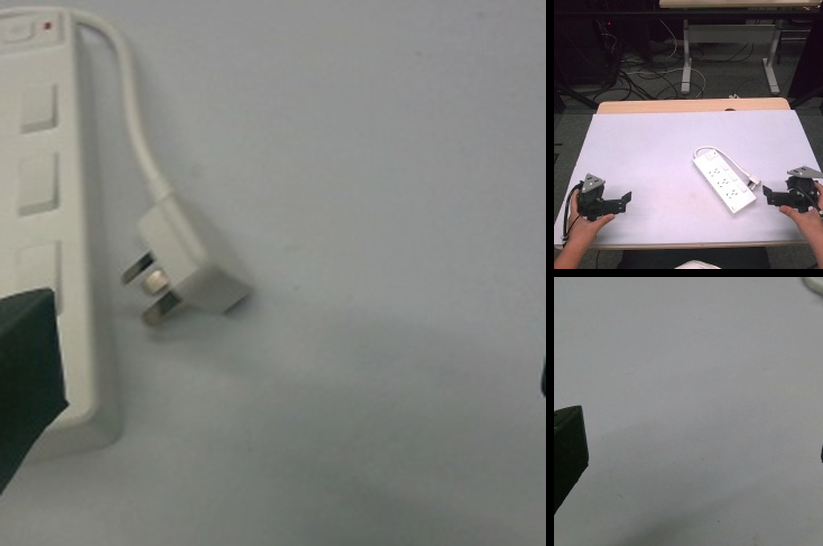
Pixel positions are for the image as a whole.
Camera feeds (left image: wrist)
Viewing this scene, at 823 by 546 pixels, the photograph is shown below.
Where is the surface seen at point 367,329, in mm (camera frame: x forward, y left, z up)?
(173, -33, -19)

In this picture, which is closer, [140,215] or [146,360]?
[146,360]

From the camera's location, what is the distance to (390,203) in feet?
0.669

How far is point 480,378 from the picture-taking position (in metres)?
0.163

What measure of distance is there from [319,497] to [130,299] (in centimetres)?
9.3

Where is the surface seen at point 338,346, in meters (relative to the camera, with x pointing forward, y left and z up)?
(0.170, -0.022, -0.025)

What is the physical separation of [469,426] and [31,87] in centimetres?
21.6

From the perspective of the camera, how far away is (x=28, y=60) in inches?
8.66

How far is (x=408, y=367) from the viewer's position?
166 millimetres

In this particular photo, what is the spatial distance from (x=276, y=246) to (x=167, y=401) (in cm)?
7.1

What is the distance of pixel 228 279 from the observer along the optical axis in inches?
6.10

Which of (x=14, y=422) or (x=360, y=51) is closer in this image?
(x=14, y=422)

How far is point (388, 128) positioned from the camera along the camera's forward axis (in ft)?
0.749

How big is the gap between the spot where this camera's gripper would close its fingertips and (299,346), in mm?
60

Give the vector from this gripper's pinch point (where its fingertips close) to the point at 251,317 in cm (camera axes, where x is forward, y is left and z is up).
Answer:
(6.3, 1.2, -0.7)

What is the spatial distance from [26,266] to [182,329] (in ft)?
0.183

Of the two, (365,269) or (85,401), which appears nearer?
(85,401)

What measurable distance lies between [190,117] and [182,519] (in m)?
0.173

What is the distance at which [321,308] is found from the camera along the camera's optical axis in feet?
0.583

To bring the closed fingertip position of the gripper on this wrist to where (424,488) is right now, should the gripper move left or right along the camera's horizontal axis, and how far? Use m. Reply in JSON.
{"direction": "right", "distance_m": 0.040}

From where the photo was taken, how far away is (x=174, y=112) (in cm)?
23.5

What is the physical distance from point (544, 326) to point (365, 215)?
0.076 m

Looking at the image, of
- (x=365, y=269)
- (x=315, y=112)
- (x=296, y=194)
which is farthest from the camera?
(x=315, y=112)

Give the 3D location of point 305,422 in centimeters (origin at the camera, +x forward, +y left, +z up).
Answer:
(15.6, -1.0, -4.7)

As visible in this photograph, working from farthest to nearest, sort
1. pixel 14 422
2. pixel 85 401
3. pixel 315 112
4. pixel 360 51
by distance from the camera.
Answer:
pixel 360 51 > pixel 315 112 > pixel 85 401 > pixel 14 422

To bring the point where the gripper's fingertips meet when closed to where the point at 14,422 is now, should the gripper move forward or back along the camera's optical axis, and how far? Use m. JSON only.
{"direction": "back", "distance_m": 0.038}

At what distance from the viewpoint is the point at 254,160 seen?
0.218 m
